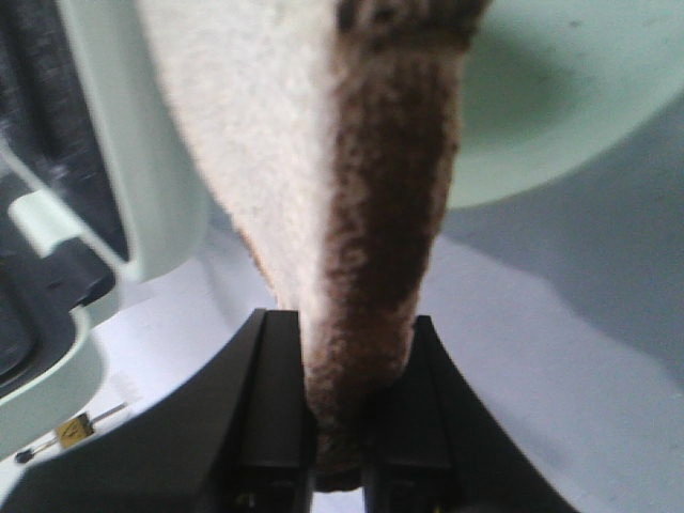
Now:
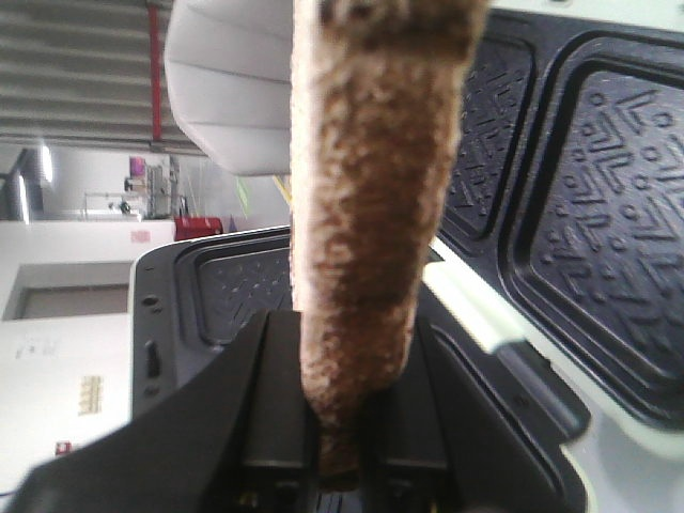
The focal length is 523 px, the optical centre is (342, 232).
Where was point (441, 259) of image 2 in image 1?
[34, 189]
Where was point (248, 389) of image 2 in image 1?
on the gripper
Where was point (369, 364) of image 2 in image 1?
on the gripper
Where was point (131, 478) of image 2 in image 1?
on the gripper
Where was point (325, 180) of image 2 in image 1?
moved
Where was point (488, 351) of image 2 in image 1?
[45, 255]
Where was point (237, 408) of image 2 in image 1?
on the gripper
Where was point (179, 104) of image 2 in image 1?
out of view
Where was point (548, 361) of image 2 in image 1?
[89, 245]
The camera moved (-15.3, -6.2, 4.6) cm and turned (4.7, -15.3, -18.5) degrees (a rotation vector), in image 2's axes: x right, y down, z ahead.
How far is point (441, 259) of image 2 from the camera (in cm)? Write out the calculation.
In image 1: (34, 189)
Lens distortion: small
Corrected for the turn = (34, 189) rotated by (-4.7, 15.3, 18.5) degrees = (219, 170)
Parallax in x = 219 - 441 = -222 px
Pixels from centre = 219 - 342 = -123 px
Depth = (focal length * move right - pixels from centre * move ahead) / parallax = (523 * (-15.3) - (-123) * 4.6) / (-222) = (-8001.9 - (-565.8)) / (-222) = -7436.1 / (-222) = 33.5 cm
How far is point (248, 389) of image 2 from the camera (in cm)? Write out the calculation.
In image 1: it moves with the camera, so can't triangulate
Estimated depth ≈ 8.4 cm
